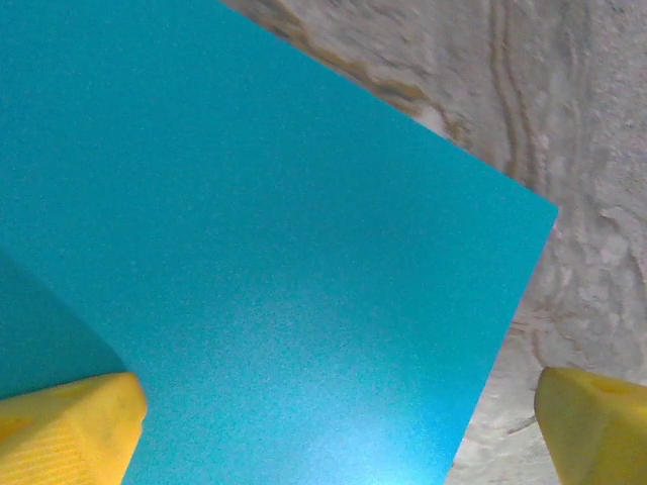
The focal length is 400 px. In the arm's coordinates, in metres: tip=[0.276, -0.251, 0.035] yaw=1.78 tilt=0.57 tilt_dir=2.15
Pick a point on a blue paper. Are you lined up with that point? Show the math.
Blue paper: pixel (304, 270)
Going straight down, the gripper lands at: (296, 354)
Gap right in the image ≈ 0.003 m
Gap up in the image ≈ 0.024 m
Image right, in the arm's axes = (cos(yaw), sin(yaw)) = (cos(1.78), sin(1.78)) = (-0.208, 0.978)
Image up, in the arm's axes = (-sin(yaw), cos(yaw)) = (-0.978, -0.208)
Move = gap right · image right + gap up · image up = 0.003 · (-0.208, 0.978) + 0.024 · (-0.978, -0.208) = (-0.024, -0.002) m
Target = tip + move = (0.276, -0.251) + (-0.024, -0.002) = (0.252, -0.253) m
Distance to move = √((-0.024)² + (-0.002)²) = 0.024 m
Lined up (within 0.02 m)? 0.024 ≥ 0.02, so no
